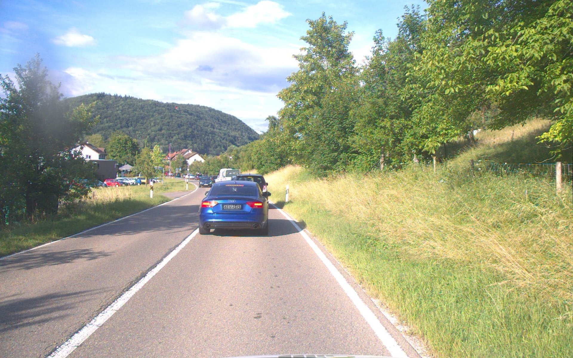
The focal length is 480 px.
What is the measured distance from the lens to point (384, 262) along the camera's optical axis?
778 centimetres

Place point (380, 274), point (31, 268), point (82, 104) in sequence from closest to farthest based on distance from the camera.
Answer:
1. point (380, 274)
2. point (31, 268)
3. point (82, 104)

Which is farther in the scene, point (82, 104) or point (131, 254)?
point (82, 104)

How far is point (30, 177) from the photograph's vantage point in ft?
50.1

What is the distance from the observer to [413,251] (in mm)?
9234

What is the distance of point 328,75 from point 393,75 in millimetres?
16538

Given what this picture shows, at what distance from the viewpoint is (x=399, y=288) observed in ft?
20.8

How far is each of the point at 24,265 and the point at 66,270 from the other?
3.42 feet

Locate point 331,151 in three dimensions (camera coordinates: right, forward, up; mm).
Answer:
(2949, 35159, 1738)

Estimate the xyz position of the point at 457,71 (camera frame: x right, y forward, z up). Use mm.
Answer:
(4239, 12285, 2535)

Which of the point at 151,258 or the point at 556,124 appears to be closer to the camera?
the point at 151,258

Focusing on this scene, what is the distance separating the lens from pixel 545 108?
44.1 feet

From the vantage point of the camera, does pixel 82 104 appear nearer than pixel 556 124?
No

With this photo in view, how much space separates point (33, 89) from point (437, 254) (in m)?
14.7

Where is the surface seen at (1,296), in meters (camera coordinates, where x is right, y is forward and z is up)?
(-3.66, 6.08, -1.44)

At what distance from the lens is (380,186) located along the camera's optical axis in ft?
66.7

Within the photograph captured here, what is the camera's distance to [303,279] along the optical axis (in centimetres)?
737

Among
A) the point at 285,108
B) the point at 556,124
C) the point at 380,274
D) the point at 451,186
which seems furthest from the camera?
the point at 285,108

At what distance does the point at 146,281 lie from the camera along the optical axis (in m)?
7.03

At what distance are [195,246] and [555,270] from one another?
7072mm

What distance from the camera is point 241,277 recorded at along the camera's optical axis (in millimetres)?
7439

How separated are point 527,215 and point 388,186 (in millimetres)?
10230

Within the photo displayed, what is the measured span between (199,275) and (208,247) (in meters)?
2.88
